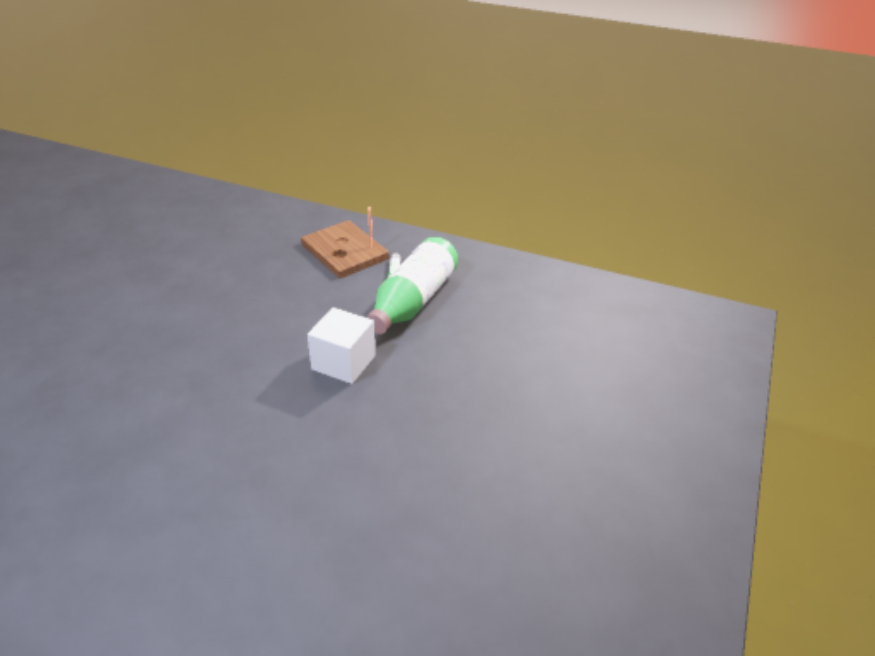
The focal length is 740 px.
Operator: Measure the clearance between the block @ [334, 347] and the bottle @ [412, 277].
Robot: 23 millimetres.
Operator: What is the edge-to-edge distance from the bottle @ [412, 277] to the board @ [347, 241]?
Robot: 53 millimetres.
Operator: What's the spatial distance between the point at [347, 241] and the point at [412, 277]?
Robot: 194 millimetres.
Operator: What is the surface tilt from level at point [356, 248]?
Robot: 2 deg.
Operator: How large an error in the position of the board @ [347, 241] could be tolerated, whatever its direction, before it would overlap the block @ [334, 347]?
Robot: 140 millimetres.
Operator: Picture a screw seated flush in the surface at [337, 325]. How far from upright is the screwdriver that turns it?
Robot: 0 deg.
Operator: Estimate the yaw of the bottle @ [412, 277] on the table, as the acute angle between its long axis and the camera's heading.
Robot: 27 deg.
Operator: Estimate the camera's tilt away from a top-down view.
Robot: 50 deg.
